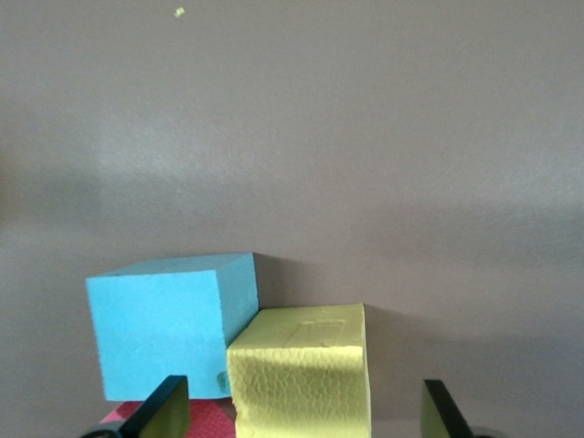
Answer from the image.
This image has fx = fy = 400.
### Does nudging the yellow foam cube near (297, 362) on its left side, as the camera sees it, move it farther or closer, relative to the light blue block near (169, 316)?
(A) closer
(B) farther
B

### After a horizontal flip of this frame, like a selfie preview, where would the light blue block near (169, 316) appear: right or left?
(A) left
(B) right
B

